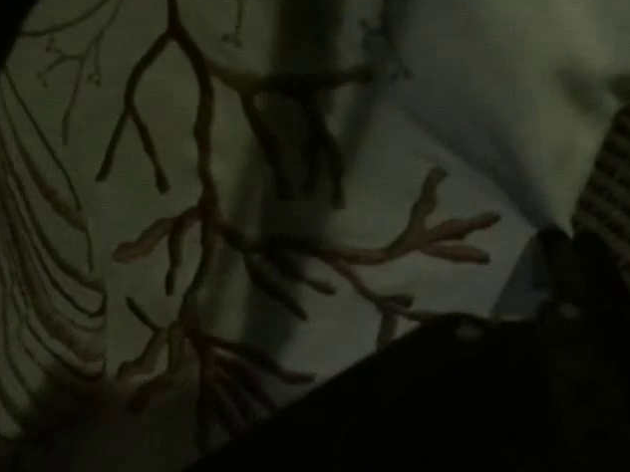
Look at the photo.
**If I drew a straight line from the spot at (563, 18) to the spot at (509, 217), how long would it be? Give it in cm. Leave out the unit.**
4.9

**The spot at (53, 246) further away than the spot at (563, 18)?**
yes

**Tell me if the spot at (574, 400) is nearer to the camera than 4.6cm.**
no

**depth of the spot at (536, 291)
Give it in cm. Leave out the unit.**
16.1

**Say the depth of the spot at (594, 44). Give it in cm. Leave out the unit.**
16.2

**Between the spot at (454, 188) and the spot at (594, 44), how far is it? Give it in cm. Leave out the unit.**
4.8

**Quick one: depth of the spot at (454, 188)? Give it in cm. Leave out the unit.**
17.6

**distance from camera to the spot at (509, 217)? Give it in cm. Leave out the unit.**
17.2

